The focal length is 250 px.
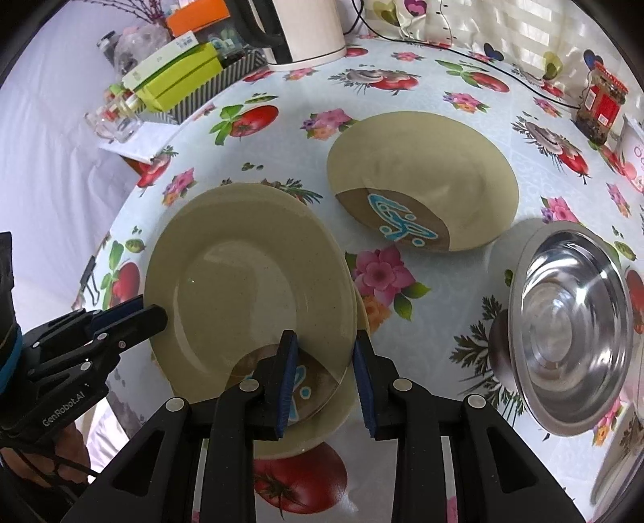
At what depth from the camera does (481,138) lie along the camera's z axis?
0.158 meters

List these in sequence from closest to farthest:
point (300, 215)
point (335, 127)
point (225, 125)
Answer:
point (300, 215), point (335, 127), point (225, 125)

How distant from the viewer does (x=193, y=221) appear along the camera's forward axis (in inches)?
5.46

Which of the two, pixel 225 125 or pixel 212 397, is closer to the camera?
pixel 212 397

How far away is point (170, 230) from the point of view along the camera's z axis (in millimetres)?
142

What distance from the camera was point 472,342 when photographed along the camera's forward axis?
126mm

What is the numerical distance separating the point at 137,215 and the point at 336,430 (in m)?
0.324

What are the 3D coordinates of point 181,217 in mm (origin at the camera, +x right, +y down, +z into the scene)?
(-90, -36, 139)

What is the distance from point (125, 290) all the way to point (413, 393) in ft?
0.925

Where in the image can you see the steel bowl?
[572, 330]

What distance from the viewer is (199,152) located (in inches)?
10.24

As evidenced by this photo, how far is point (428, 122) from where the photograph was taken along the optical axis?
178 millimetres

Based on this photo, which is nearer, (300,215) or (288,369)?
(288,369)

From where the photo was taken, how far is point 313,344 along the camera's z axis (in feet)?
0.399

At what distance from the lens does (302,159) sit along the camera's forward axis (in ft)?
0.681

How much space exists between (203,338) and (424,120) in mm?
251

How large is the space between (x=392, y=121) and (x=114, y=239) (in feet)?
1.202

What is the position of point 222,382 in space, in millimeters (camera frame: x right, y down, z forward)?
(-62, 69, 138)
